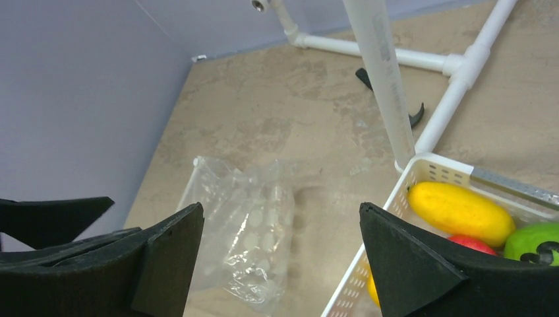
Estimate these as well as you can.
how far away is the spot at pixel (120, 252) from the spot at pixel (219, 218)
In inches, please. 19.2
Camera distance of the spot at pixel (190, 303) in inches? 19.8
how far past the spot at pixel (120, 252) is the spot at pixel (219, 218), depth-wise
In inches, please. 18.6
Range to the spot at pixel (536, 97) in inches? 15.5
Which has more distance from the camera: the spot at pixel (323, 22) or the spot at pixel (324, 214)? spot at pixel (323, 22)
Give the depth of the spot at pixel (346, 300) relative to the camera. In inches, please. 13.7
